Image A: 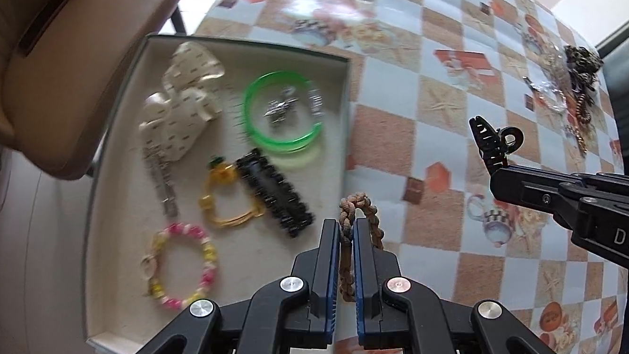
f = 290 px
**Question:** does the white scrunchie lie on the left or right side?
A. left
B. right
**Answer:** A. left

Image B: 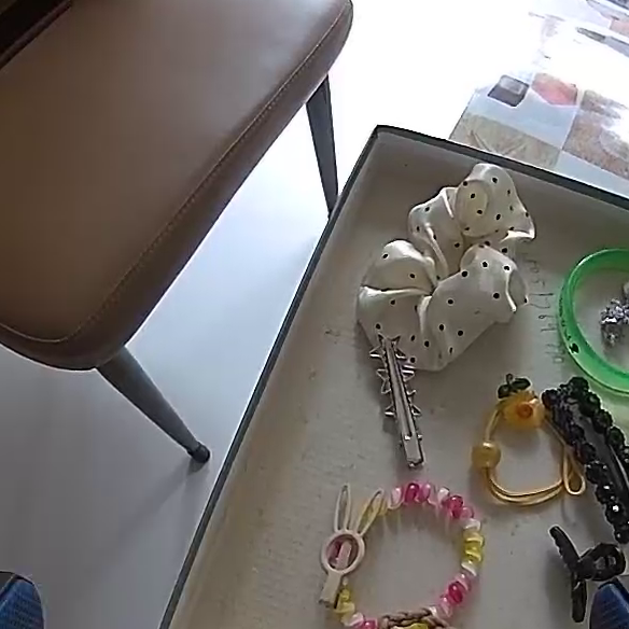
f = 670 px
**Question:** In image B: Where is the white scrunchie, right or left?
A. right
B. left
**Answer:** A. right

